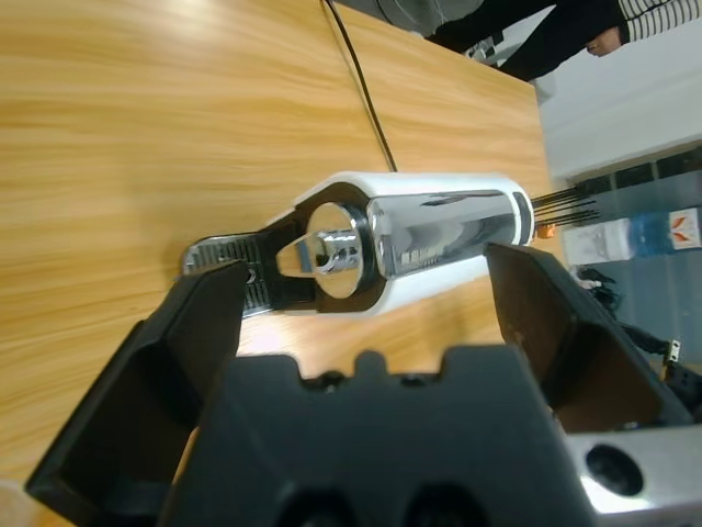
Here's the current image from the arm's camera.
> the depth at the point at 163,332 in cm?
~7.5 centimetres
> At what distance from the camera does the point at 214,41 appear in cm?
~34.8 centimetres
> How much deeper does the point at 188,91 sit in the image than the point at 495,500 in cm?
~28.9 centimetres
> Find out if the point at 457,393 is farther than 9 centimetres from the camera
no
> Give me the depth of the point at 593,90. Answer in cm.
~151.0 centimetres
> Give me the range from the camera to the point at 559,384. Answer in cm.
~8.4 centimetres
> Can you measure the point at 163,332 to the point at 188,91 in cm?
~35.0 centimetres
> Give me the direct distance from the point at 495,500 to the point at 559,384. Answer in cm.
~5.7 centimetres
